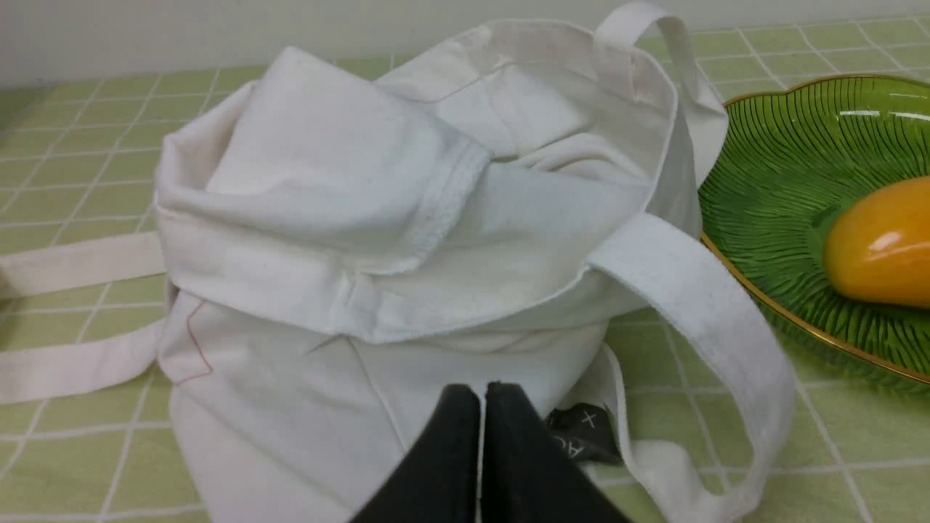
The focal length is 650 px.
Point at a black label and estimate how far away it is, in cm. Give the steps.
Pixel: (581, 435)
Opposite edges: (574, 404), (590, 462)
Span in pixels = sqrt((590 - 574)^2 + (462 - 404)^2) = 60 px
Physical span: about 2.3 cm
Depth = focal length * physical span / span in pixels = 650 * 2.3 / 60 = 24.9 cm
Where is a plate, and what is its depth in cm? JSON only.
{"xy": [785, 168], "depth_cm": 38.0}
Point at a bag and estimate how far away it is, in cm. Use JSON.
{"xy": [406, 239], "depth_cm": 21.3}
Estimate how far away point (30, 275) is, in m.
0.36
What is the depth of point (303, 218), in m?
0.21
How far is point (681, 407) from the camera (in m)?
0.27
